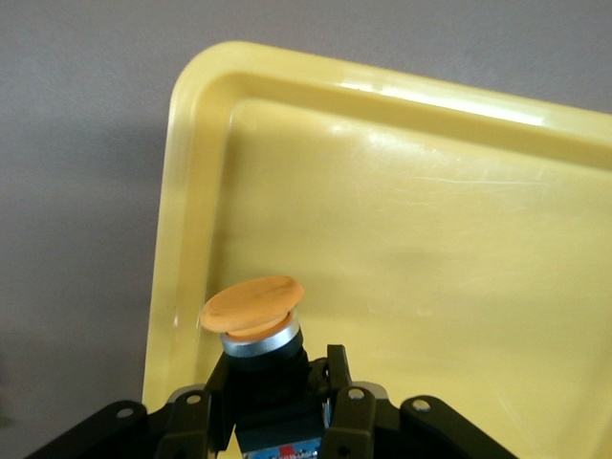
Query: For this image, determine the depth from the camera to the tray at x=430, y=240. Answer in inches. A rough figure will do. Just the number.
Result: 9
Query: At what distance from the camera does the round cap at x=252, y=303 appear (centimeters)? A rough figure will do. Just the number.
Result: 13
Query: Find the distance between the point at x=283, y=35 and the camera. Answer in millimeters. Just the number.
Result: 203
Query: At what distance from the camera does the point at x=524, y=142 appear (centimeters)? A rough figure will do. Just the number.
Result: 20
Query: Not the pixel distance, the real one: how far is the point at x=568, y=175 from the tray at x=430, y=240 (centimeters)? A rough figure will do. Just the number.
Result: 9
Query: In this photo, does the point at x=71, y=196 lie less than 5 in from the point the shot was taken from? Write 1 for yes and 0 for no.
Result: 0
